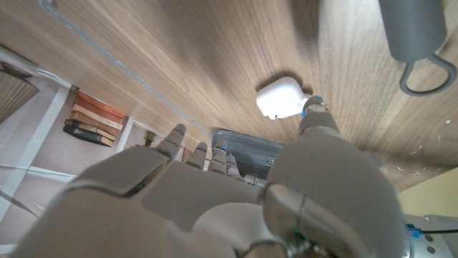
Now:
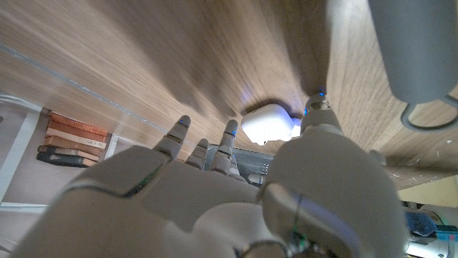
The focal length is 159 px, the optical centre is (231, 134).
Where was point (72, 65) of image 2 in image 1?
[114, 36]
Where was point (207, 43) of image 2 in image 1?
[237, 11]
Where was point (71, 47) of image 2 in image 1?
[118, 16]
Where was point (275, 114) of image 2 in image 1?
[288, 88]
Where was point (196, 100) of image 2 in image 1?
[217, 75]
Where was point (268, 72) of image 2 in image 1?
[285, 41]
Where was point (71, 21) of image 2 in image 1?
out of view
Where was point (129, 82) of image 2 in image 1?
[160, 53]
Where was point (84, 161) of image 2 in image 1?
[102, 139]
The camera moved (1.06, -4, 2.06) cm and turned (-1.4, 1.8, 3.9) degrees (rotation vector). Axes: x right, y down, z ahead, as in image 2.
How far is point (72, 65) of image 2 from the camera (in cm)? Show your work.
In image 1: (114, 36)
Lens distortion: small, but non-square pixels can throw off triangulation
Estimated depth: about 17.1 cm
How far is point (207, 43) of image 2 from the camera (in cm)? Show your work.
In image 1: (237, 11)
Lens distortion: small, but non-square pixels can throw off triangulation
Estimated depth: about 11.0 cm
